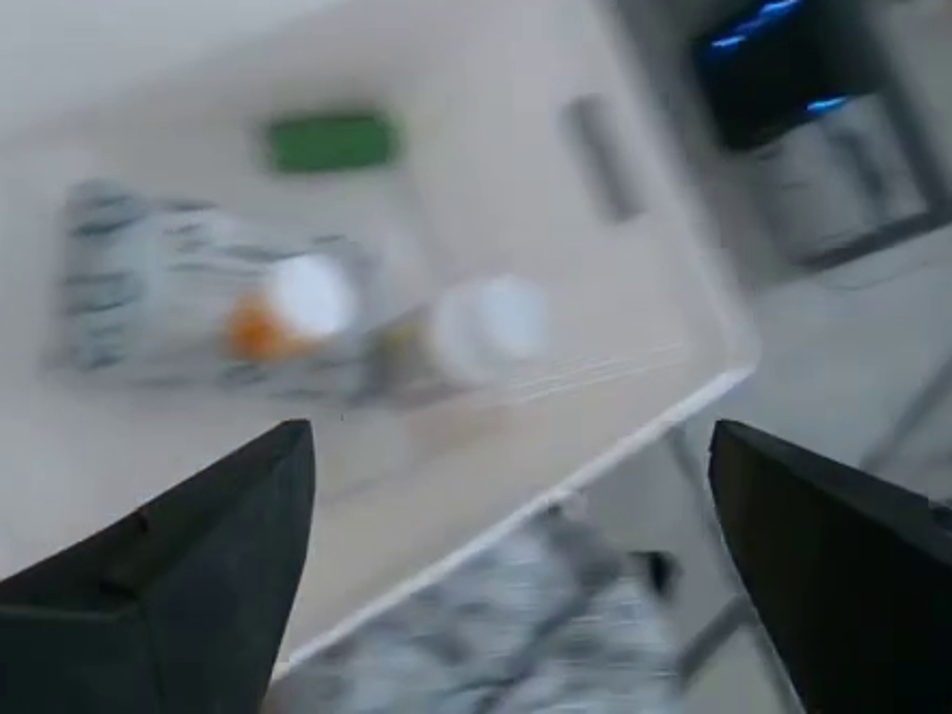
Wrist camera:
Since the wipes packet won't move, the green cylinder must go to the left in the image to meet it.
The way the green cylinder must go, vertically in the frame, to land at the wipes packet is down.
